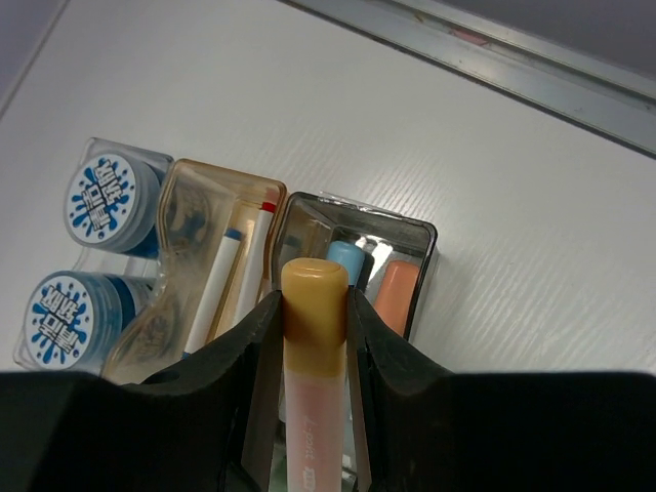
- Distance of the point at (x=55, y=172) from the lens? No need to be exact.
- It's 39 cm away.
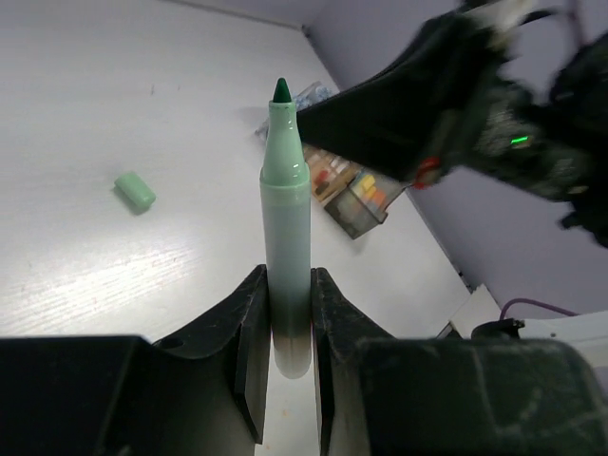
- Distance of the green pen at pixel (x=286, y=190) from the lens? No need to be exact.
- It's 10 cm away.
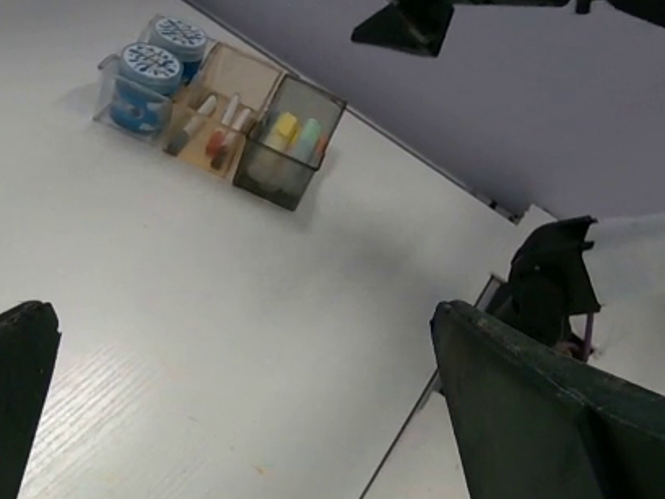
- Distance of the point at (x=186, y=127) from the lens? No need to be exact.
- It's 64 cm away.
